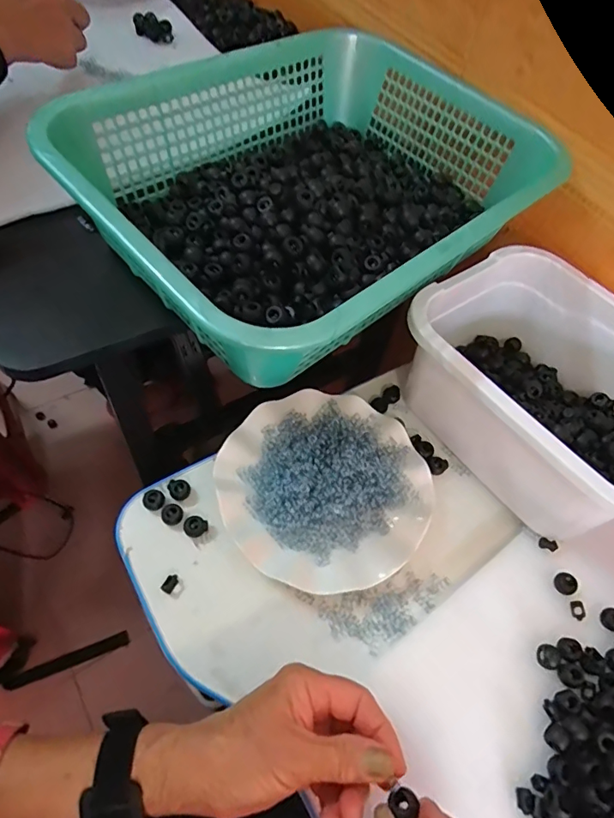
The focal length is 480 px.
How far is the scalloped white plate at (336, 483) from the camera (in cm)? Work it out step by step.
Edge pixels: (216, 492), (435, 492)
Physical span ≈ 19.0 cm
Span in pixels = 435 - 216 = 219 px
Distance = focal length · physical span / span in pixels = 480 · 19.0 / 219 = 41.6 cm
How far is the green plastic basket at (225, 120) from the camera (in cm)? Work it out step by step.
Edge pixels: (216, 358), (522, 115)
Physical span ≈ 33.9 cm
Span in pixels = √((522 - 216)² + (358 - 115)²) = 391 px
Distance = focal length · physical span / span in pixels = 480 · 33.9 / 391 = 41.6 cm
